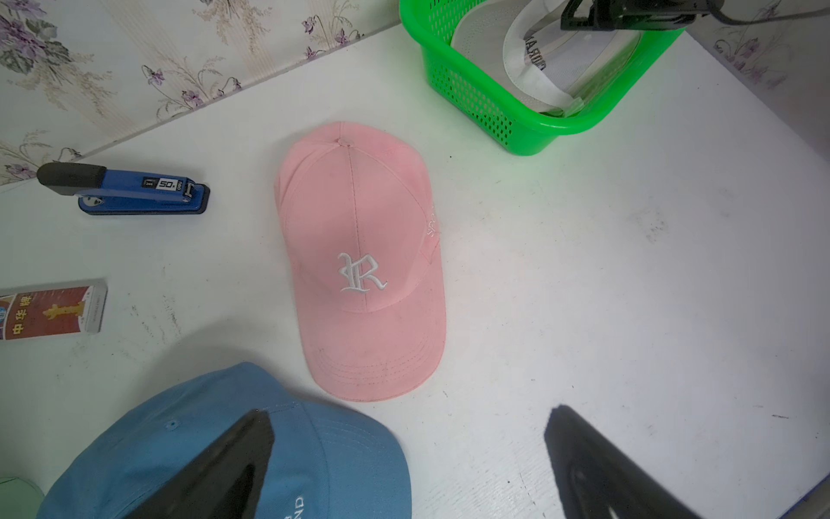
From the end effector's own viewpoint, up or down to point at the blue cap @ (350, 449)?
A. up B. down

B

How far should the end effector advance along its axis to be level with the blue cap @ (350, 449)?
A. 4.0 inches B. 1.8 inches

A

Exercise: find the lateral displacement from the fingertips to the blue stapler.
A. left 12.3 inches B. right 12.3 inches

A

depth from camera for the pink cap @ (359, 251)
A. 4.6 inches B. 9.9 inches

B

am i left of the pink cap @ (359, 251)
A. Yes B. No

B

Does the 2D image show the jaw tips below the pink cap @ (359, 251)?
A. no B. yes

B

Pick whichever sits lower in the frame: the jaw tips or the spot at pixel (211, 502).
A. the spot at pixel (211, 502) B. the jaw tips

A

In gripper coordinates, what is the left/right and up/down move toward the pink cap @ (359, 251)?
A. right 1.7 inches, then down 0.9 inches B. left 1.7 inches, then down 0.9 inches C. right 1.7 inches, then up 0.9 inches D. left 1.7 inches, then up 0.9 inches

B

